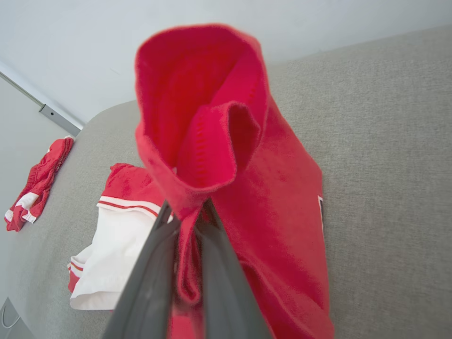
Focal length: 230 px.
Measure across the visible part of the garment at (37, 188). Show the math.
True span ≈ 24.8 cm
Opposite edges: (13, 230), (67, 136)
Span in pixels = sqrt((67 - 13)^2 + (230 - 136)^2) = 108 px
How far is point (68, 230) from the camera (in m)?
0.387
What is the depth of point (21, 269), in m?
0.424
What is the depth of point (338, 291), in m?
0.152
